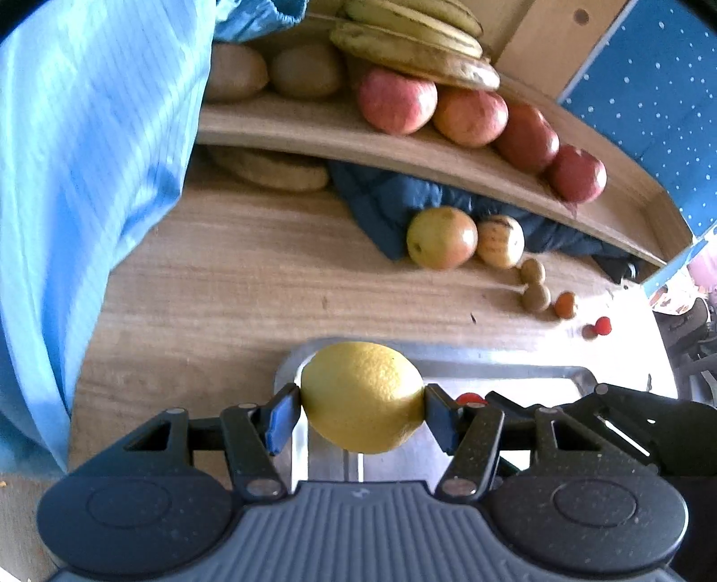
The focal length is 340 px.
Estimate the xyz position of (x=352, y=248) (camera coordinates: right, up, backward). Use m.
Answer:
(-0.007, 0.046, -0.254)

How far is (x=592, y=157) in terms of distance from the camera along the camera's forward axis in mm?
249

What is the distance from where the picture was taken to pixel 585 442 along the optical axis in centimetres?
6.5

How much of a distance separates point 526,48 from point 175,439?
1.259 feet

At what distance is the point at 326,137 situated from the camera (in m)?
0.21

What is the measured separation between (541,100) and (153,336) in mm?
404

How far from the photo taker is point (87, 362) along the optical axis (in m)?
0.15

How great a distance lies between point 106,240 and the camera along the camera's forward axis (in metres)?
0.13

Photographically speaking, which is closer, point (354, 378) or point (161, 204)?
point (354, 378)

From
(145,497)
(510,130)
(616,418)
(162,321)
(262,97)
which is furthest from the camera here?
(510,130)

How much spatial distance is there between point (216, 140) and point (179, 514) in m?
0.23

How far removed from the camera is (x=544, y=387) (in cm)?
24.6

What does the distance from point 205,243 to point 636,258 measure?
53.4 cm

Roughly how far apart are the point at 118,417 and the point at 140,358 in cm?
3.9

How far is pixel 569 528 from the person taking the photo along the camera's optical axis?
3.9 cm

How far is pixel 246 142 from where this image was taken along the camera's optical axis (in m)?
0.20

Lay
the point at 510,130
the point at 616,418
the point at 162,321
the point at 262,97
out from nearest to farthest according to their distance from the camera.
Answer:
the point at 616,418
the point at 162,321
the point at 262,97
the point at 510,130

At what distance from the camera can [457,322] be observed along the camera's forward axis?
0.828ft

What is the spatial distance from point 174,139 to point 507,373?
0.29 meters

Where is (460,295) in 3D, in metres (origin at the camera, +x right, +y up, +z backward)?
(0.082, 0.011, -0.266)

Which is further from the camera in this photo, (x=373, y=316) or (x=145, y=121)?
(x=373, y=316)

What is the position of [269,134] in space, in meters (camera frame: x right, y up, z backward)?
(-0.063, 0.119, -0.199)

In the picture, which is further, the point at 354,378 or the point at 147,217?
the point at 147,217
